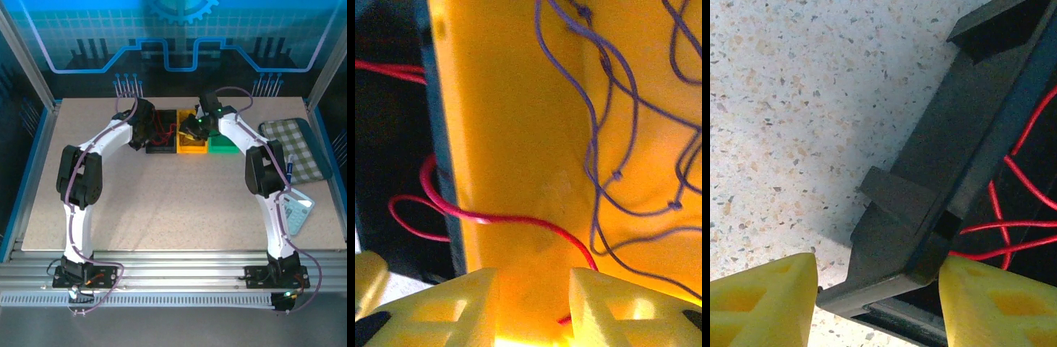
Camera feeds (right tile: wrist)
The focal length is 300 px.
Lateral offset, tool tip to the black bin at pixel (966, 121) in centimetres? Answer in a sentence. Seen from the wrist camera, the black bin at pixel (966, 121) is offset from the fingertips by 3.2 cm right.
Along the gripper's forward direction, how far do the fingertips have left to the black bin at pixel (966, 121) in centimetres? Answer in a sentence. The gripper's remaining advance to be level with the black bin at pixel (966, 121) is 3.8 cm.
